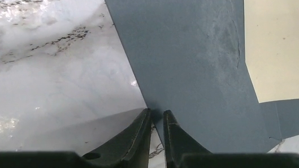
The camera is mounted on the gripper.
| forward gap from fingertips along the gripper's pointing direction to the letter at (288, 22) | 6.4 cm |
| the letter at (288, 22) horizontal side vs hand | right |
